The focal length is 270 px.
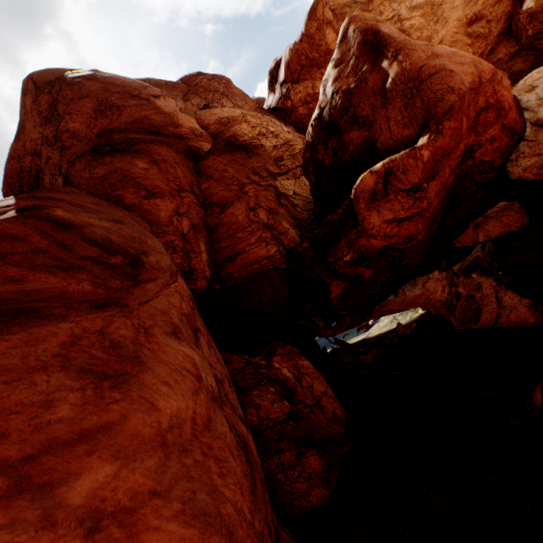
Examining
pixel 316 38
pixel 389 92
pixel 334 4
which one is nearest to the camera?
pixel 389 92

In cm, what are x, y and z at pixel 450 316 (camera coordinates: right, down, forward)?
(978, 248, 1480)

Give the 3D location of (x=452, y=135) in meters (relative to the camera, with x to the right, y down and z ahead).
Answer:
(6.85, -5.15, 10.27)

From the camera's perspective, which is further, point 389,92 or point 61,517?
point 389,92

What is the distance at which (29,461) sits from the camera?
16.7ft

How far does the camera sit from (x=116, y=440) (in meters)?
5.77

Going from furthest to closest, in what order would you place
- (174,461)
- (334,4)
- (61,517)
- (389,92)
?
(334,4) > (389,92) > (174,461) > (61,517)

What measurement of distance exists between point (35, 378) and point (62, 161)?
620 inches

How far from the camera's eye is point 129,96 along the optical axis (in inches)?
766

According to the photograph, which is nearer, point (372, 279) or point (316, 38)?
point (372, 279)

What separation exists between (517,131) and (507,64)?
12874 mm

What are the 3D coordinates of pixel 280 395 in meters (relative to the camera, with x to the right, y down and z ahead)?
(0.44, 6.15, 13.44)

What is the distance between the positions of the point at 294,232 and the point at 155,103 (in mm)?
13769

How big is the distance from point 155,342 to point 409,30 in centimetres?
2795

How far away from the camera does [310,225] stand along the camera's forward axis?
797 inches

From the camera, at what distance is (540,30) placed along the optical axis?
19.1 m

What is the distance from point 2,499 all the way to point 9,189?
94.7 feet

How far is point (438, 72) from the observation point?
994cm

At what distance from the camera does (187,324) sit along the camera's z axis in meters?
10.3

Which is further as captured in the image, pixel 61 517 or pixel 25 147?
pixel 25 147

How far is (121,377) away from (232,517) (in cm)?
412

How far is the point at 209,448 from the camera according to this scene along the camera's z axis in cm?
708

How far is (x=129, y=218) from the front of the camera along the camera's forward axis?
43.0 ft
